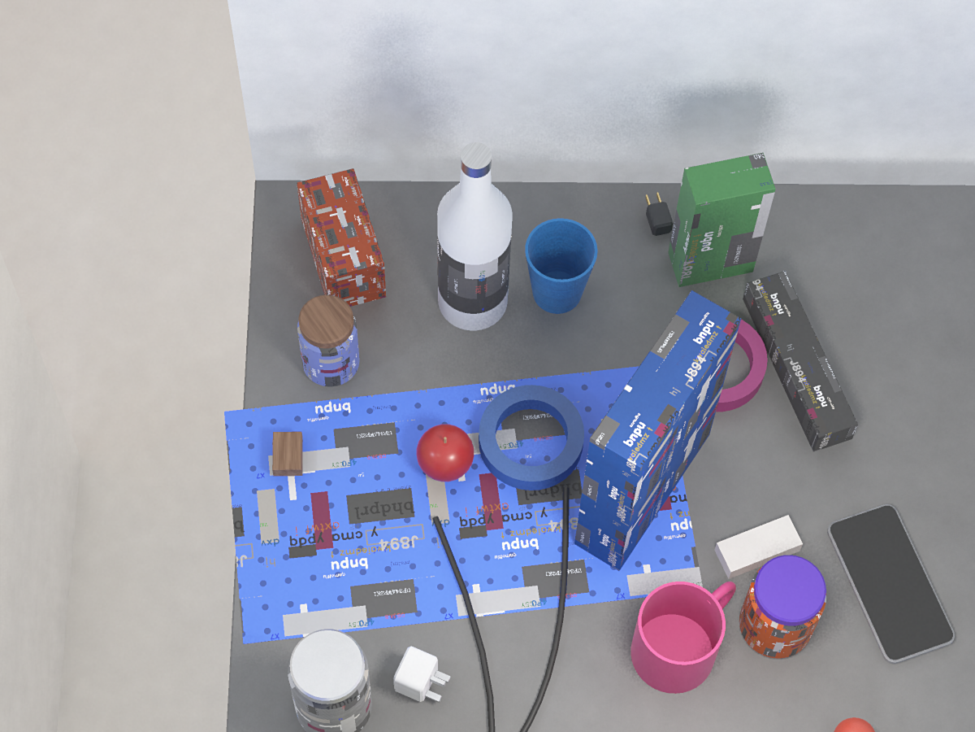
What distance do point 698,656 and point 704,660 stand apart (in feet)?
0.297

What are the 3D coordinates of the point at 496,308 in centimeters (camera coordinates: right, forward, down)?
(0.9, 230.1, -6.1)

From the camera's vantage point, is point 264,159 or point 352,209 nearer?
point 352,209

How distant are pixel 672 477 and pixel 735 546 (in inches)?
3.86

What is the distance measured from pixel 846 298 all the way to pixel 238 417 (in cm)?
67.3

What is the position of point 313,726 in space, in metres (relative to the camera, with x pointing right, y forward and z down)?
(-0.169, 2.088, 0.350)

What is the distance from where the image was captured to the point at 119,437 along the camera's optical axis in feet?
10.360

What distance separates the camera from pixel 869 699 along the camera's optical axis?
7.079 ft

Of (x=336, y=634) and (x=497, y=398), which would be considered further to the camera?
(x=497, y=398)

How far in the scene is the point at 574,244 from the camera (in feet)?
7.568

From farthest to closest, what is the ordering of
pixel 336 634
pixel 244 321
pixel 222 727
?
pixel 244 321 > pixel 222 727 > pixel 336 634

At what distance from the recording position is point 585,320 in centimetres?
233.6

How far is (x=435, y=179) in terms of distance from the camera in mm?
2524

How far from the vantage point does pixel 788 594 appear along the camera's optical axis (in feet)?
6.846

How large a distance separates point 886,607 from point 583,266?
482 mm

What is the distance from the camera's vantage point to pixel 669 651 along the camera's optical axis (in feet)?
7.123

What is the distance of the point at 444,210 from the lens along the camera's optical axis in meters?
2.159
